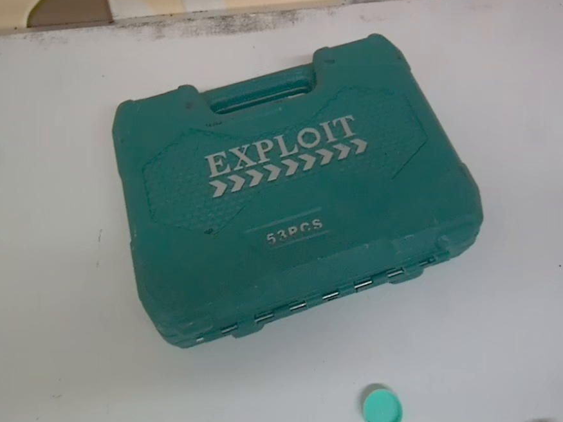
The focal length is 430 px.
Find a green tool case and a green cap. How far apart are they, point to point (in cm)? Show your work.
Green tool case: at (295, 201), depth: about 30.2 cm
Green cap: at (384, 409), depth: about 29.4 cm
Offset across the image: about 14.7 cm
Depth offset = 30.2 - 29.4 = 0.8 cm
Straight-line distance = sqrt(offset across the image^2 + depth offset^2) = sqrt(14.7^2 + 0.8^2) = 14.7 cm
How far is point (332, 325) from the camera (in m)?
0.321
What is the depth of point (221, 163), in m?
0.318
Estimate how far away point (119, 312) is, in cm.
33.0
